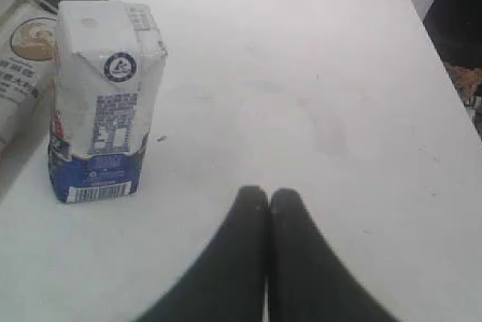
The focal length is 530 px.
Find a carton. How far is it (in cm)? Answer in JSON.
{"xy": [103, 100], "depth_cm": 24.8}
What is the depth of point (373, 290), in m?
0.303
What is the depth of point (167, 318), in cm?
6.8
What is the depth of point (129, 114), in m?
0.261
